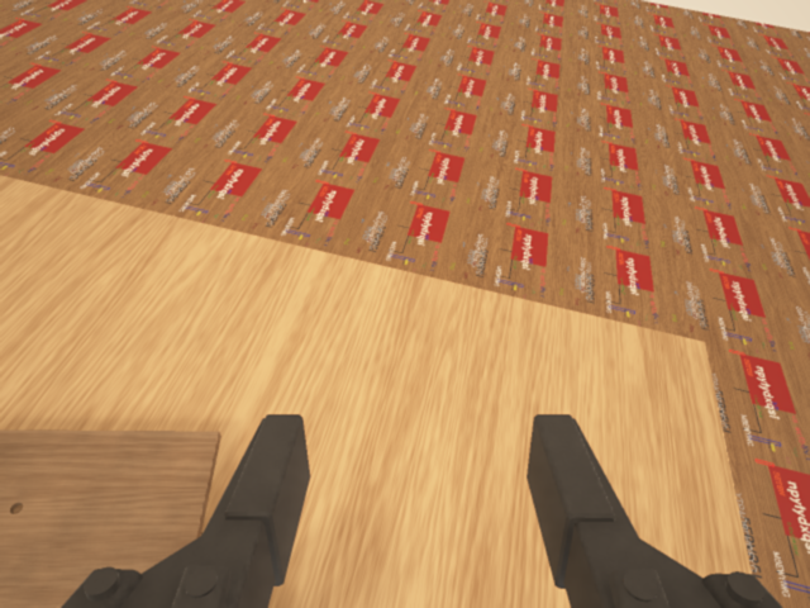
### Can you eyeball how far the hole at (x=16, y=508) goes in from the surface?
0.006 m

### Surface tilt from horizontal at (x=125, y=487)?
0°

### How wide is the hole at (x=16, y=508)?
0.010 m

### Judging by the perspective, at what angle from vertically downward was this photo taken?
41°

